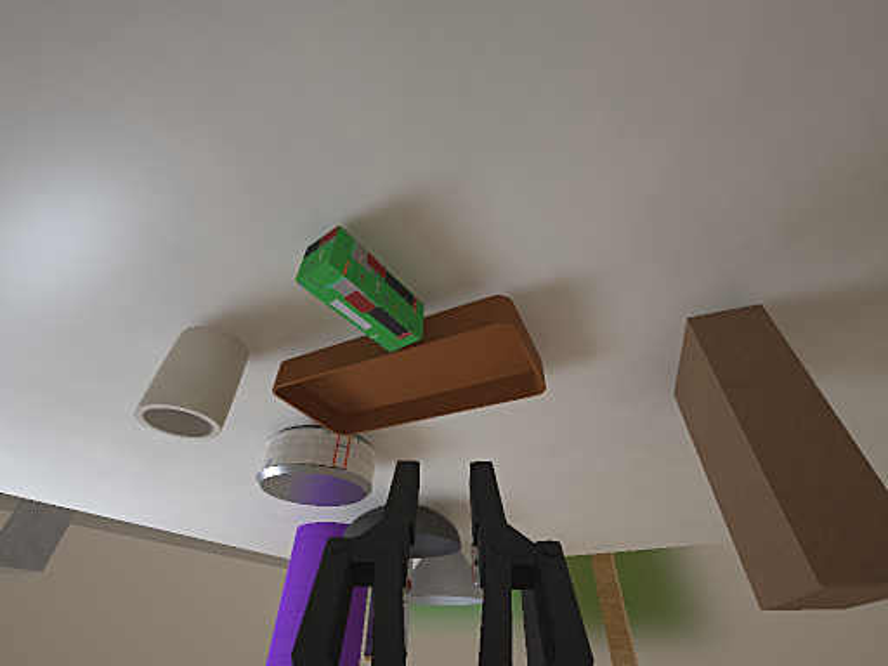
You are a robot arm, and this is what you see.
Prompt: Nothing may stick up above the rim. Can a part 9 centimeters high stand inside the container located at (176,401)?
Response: no

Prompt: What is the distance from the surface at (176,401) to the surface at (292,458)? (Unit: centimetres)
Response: 11

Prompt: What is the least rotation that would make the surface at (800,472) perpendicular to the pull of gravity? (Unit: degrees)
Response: 90

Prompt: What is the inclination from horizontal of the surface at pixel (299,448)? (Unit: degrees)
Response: 90

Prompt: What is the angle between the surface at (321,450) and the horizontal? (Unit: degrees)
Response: 90

